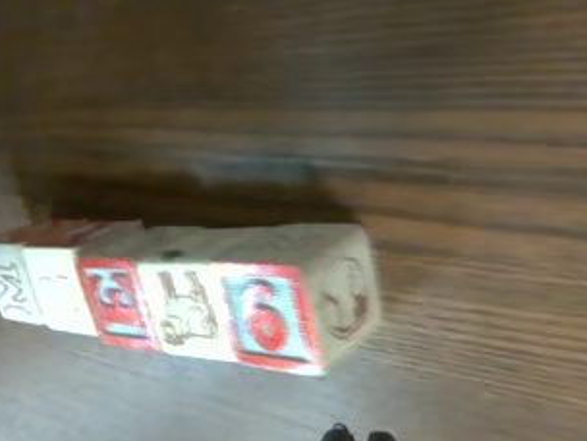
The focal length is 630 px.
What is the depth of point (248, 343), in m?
0.160
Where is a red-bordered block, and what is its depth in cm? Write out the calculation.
Position in the image: (105, 273)
Edges: (103, 257), (129, 347)
Apparent size = √((129 - 103)² + (347 - 257)²) = 94 px
Physical size ≈ 2.9 cm
Distance = focal length × physical size / apparent size = 630 × 2.9 / 94 = 19.4 cm
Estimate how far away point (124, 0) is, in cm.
18.8
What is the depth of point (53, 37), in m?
0.211
